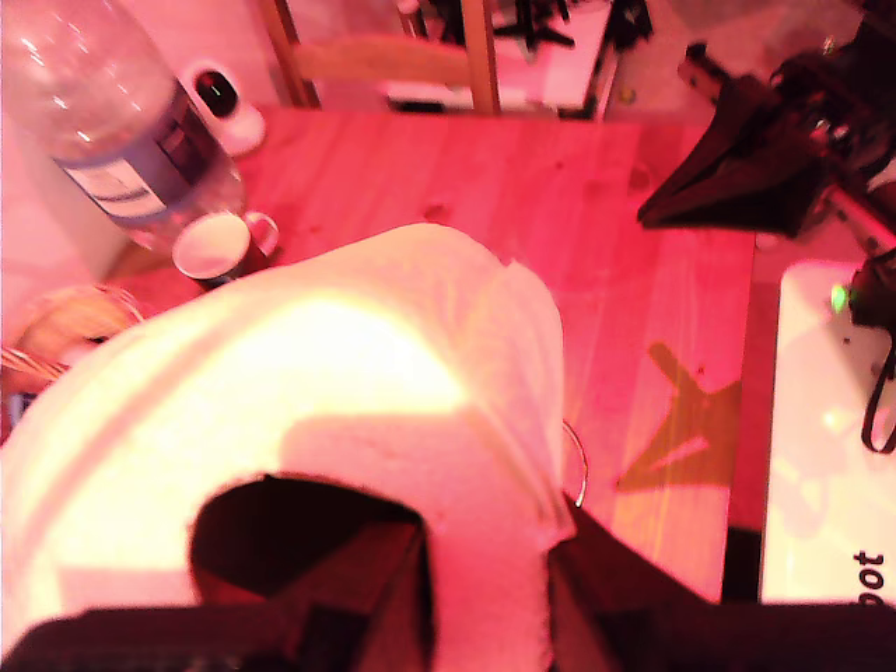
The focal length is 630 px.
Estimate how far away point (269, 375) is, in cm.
9.3
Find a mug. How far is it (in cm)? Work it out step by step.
Position in the image: (219, 248)
Edge pixels: (175, 265), (276, 225)
Span in the image = √((276 − 175)² + (265 − 225)²) = 109 px
Physical span ≈ 11.8 cm
Depth = focal length × physical span / span in the image = 630 × 11.8 / 109 = 68.2 cm
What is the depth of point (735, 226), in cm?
33.9
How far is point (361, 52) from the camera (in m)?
0.908
